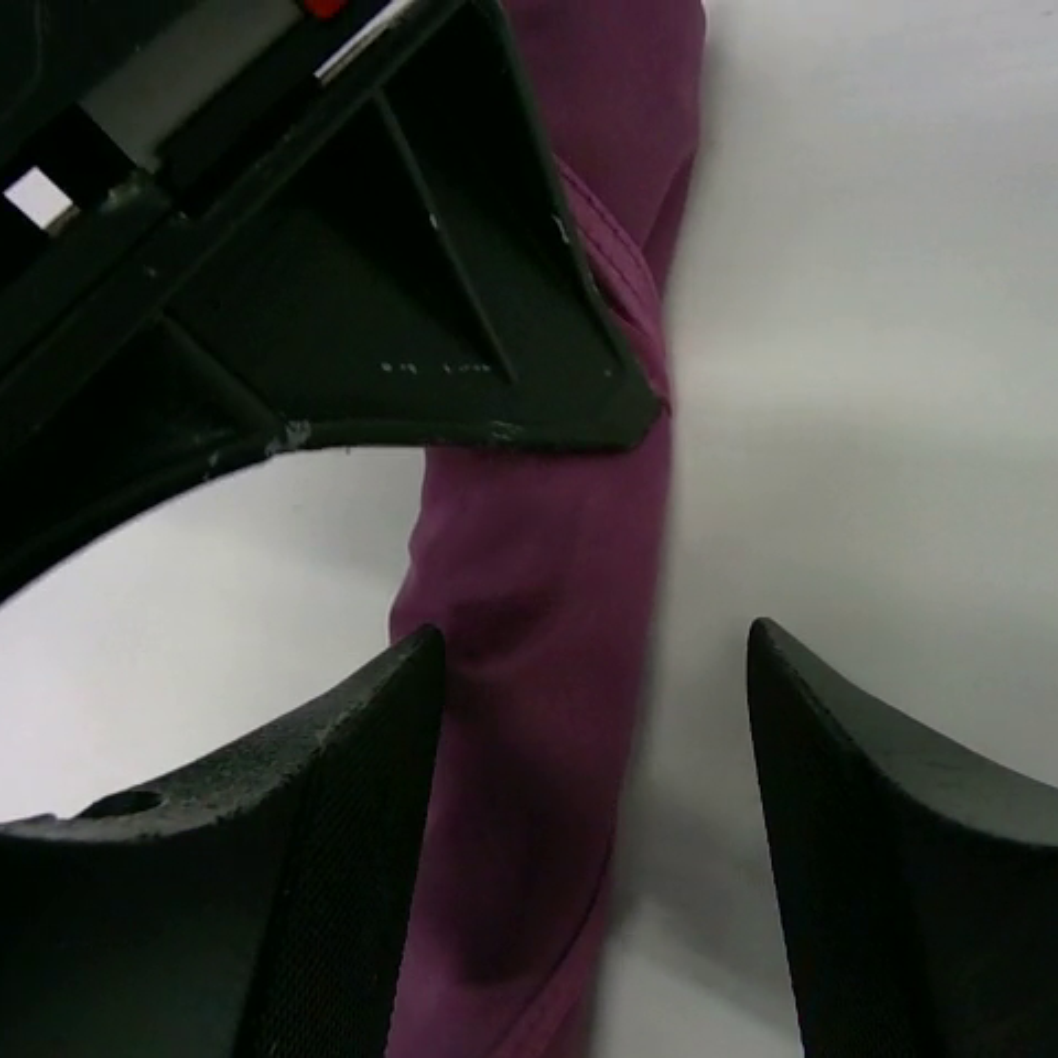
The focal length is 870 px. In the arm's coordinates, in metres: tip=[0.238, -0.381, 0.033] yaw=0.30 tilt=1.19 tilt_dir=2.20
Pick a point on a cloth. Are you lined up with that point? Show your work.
Cloth: at (534, 549)
Going straight down, the gripper lands at: (588, 640)
Error right in the image ≈ -0.006 m
Error up in the image ≈ 0.015 m
Image right, in the arm's axes = (cos(yaw), sin(yaw)) = (cos(0.30), sin(0.30)) = (0.955, 0.296)
Image up, in the arm's axes = (-sin(yaw), cos(yaw)) = (-0.296, 0.955)
Move = error right × image right + error up × image up = -0.006 × (0.955, 0.296) + 0.015 × (-0.296, 0.955) = (-0.010, 0.013) m
New position = tip + move = (0.238, -0.381) + (-0.010, 0.013) = (0.228, -0.368) m
Distance to move = √((-0.010)² + 0.013²) = 0.016 m
Lined up (within 0.02 m)? 0.016 < 0.02, so yes
